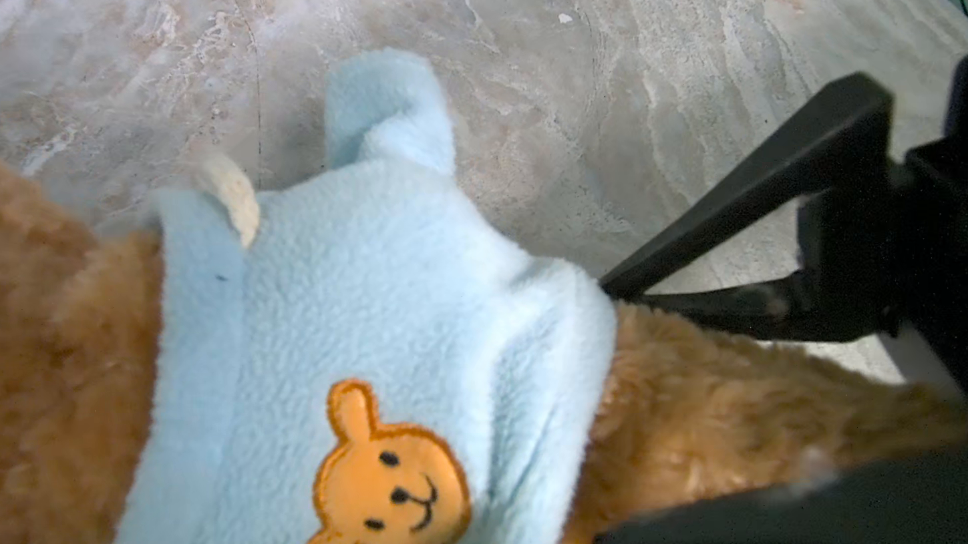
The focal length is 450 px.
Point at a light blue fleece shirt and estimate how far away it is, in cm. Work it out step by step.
Pixel: (376, 296)
Edge pixels: (157, 364), (580, 458)
Span in pixels = sqrt((580 - 157)**2 + (458 - 364)**2) = 433 px
Real span ~ 7.6 cm
Distance = focal length * real span / span in pixels = 450 * 7.6 / 433 = 7.9 cm
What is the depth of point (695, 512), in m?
0.08
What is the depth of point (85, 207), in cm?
18.8
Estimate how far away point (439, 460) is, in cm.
8.2
